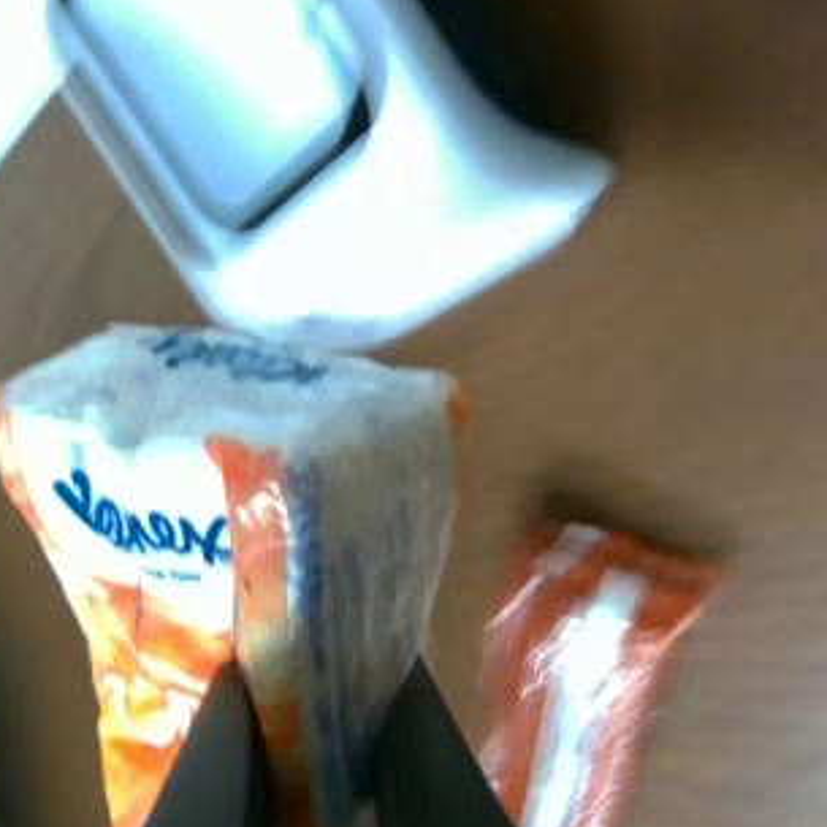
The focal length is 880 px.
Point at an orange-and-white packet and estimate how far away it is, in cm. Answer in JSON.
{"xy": [600, 606], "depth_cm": 23.1}
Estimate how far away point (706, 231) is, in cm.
20.1
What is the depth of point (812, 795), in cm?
19.8
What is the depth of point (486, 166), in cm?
18.6
